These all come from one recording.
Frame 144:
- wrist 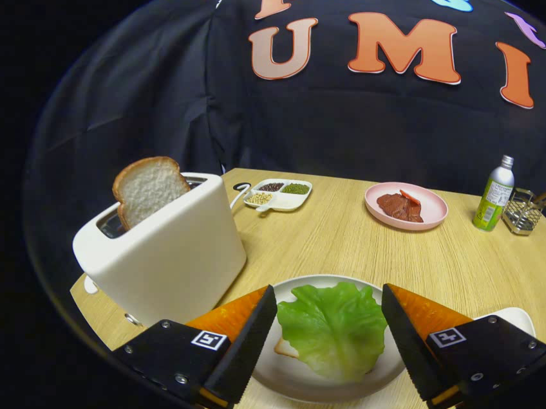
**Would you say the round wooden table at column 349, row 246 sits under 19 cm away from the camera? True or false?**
false

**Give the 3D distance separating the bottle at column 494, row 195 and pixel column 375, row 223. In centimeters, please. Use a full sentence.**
From the bottle at column 494, row 195 to pixel column 375, row 223 it is 29.0 cm.

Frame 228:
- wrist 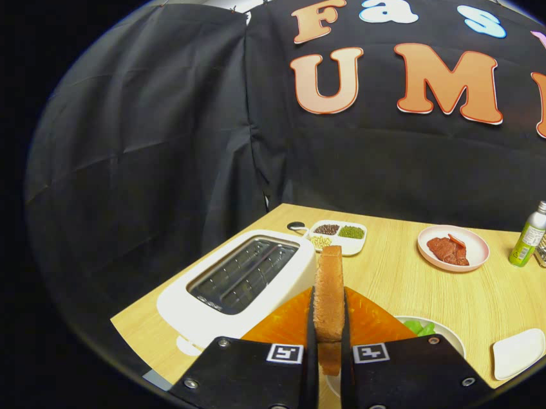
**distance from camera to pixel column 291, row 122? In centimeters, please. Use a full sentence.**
Seen from the camera, pixel column 291, row 122 lies at a depth of 89.9 cm.

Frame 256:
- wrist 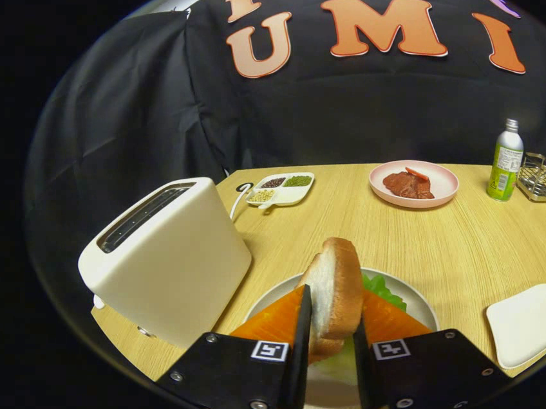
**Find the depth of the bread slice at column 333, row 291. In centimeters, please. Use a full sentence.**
The z-distance from the camera to the bread slice at column 333, row 291 is 9.5 cm.

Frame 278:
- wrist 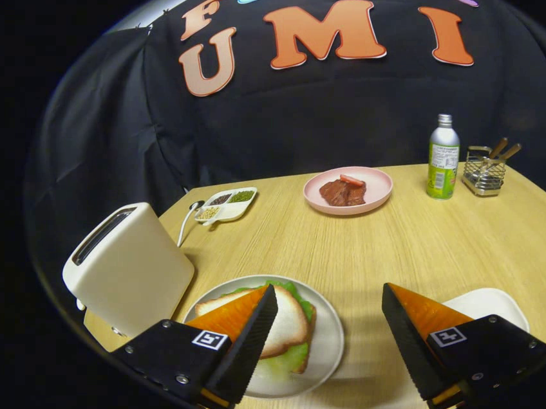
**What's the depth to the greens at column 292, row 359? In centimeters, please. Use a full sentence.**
Seen from the camera, the greens at column 292, row 359 lies at a depth of 15.6 cm.

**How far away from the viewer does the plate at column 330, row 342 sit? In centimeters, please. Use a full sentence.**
Measured from the camera, the plate at column 330, row 342 is 17.2 cm away.

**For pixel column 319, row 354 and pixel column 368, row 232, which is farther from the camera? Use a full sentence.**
Between pixel column 319, row 354 and pixel column 368, row 232, the more distant from the lens is pixel column 368, row 232.

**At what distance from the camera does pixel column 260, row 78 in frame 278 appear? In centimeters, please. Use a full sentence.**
Pixel column 260, row 78 in frame 278 appears at a camera distance of 63.0 cm.

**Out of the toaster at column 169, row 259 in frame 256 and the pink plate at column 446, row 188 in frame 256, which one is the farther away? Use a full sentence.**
Of the toaster at column 169, row 259 in frame 256 and the pink plate at column 446, row 188 in frame 256, the one sitting further away is the pink plate.

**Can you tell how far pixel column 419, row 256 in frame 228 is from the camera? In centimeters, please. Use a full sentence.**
Pixel column 419, row 256 in frame 228 is at a depth of 41.3 cm.

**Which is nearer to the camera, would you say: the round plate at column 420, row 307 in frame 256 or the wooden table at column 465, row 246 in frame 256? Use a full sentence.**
For the round plate at column 420, row 307 in frame 256 versus the wooden table at column 465, row 246 in frame 256, closer to the camera is the round plate.

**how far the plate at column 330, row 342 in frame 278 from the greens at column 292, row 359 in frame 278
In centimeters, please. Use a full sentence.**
Between the plate at column 330, row 342 in frame 278 and the greens at column 292, row 359 in frame 278, the distance is 4.7 cm.

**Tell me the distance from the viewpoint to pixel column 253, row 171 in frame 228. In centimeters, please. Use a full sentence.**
The depth of pixel column 253, row 171 in frame 228 is 103.9 cm.

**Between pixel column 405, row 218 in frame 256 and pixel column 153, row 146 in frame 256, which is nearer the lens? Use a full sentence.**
Of pixel column 153, row 146 in frame 256 and pixel column 405, row 218 in frame 256, nearest the camera position is pixel column 405, row 218 in frame 256.

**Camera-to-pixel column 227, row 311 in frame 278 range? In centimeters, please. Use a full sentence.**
The z-distance from the camera to pixel column 227, row 311 in frame 278 is 11.1 cm.

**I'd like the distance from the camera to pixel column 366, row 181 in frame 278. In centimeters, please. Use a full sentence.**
The z-distance from the camera to pixel column 366, row 181 in frame 278 is 51.3 cm.

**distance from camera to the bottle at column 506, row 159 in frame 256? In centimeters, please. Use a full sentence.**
The bottle at column 506, row 159 in frame 256 has a depth from the camera of 20.1 cm.

